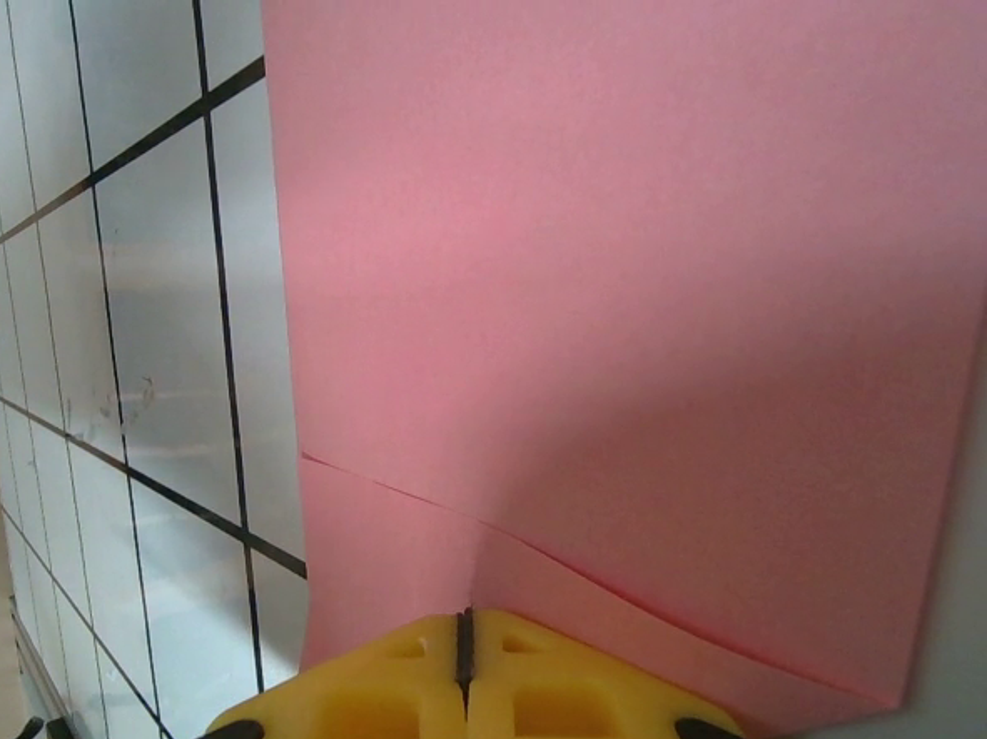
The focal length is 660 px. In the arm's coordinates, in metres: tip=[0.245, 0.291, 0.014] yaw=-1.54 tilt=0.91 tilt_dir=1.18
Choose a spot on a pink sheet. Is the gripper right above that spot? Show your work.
Pink sheet: pixel (637, 266)
Spot straight below the gripper: (488, 641)
Gap right in the picture ~ 0.026 m
Gap up in the picture ~ 0.051 m
Picture right, in the arm's axes = (cos(yaw), sin(yaw)) = (cos(-1.54), sin(-1.54)) = (0.031, -1.000)
Picture up, in the arm's axes = (-sin(yaw), cos(yaw)) = (1.000, 0.031)
Move = gap right * picture right + gap up * picture up = 0.026 * (0.031, -1.000) + 0.051 * (1.000, 0.031) = (0.052, -0.024) m
Goal = tip + move = (0.245, 0.291) + (0.052, -0.024) = (0.297, 0.267) m
Distance to move = sqrt(0.052**2 + (-0.024)**2) = 0.057 m
Lined up (within 0.02 m)? 0.057 >= 0.02, so no
